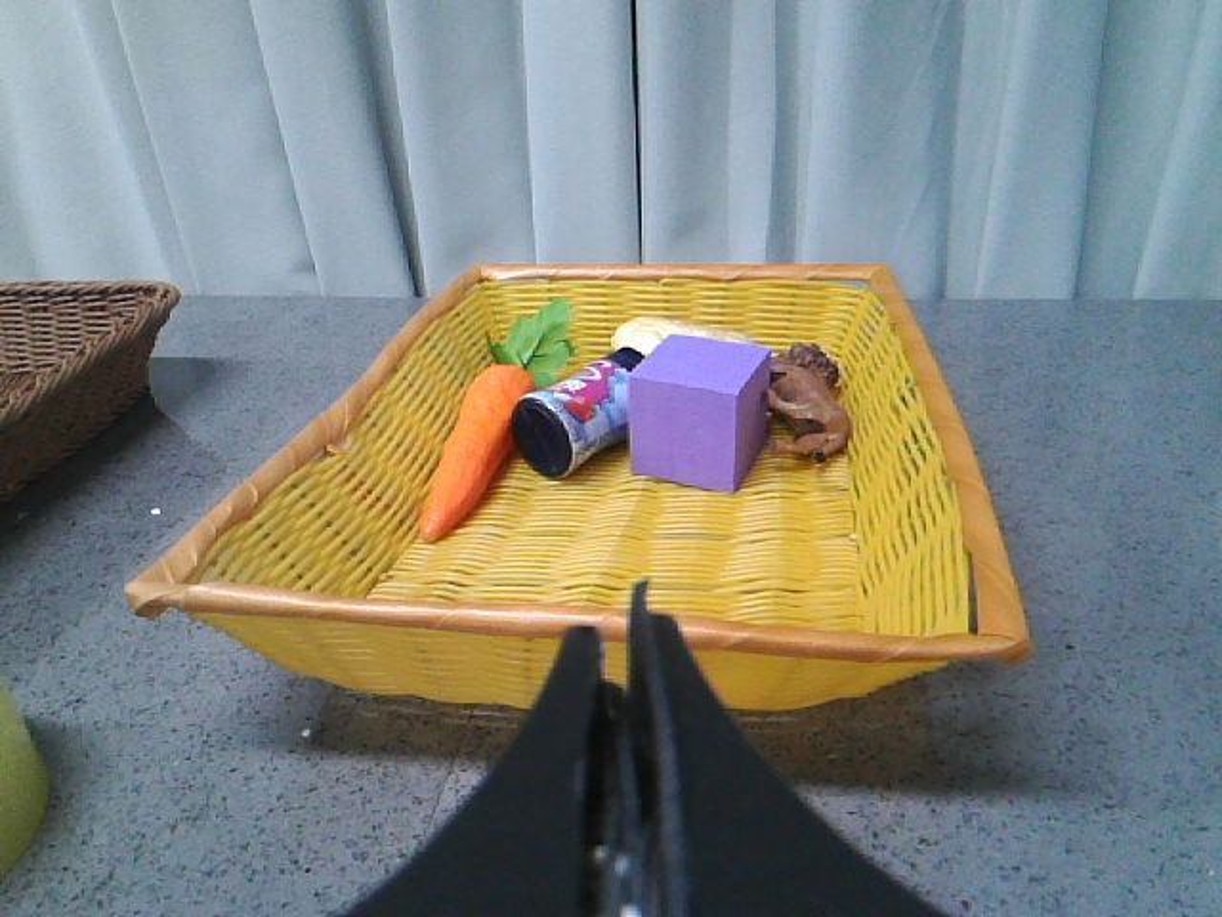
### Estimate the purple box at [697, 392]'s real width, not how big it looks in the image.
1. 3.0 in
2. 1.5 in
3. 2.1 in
1. 3.0 in

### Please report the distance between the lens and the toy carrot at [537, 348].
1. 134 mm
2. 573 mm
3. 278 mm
2. 573 mm

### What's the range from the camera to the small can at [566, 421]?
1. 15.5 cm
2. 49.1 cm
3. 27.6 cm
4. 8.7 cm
2. 49.1 cm

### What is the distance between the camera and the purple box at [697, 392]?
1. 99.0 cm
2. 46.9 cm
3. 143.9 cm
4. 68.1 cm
2. 46.9 cm

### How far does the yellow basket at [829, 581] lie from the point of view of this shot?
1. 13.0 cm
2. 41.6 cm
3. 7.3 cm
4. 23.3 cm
2. 41.6 cm

